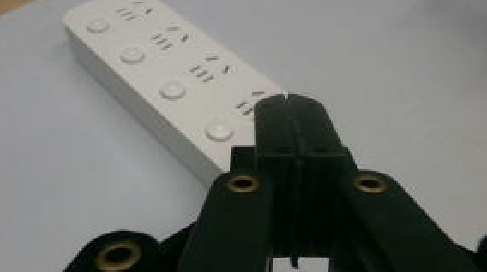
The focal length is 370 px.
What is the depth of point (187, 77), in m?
0.23
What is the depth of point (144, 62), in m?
0.24
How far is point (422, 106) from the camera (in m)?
0.27
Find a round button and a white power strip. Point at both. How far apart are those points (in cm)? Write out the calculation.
Round button: pixel (220, 130), depth ≈ 20.5 cm
White power strip: pixel (182, 82), depth ≈ 22.8 cm
Offset across the image ≈ 4.0 cm
Depth offset = 22.8 - 20.5 = 2.3 cm
Total distance = √(offset across the image² + depth offset²) = √(4.0² + 2.3²) = 4.6 cm
